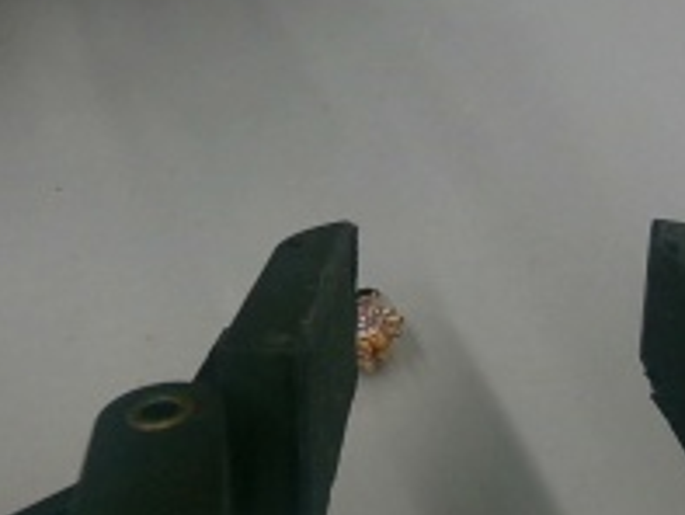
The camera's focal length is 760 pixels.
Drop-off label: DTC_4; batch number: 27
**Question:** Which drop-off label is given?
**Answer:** DTC_4

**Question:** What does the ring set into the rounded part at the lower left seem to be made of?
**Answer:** It seems to be made of a brass-coloured metal.

**Question:** The point at [283, 50]: how much farther than the point at [408, 495]?
**Answer:** 2.6 in

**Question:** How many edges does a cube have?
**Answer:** 12 edges

**Question:** How far does the spot at [377, 332] sit from the point at [474, 346]?
**Answer:** 0.8 in

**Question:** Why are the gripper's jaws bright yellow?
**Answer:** They aren't; they're dark green-black.

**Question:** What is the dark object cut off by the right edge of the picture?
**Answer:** A gripper jaw

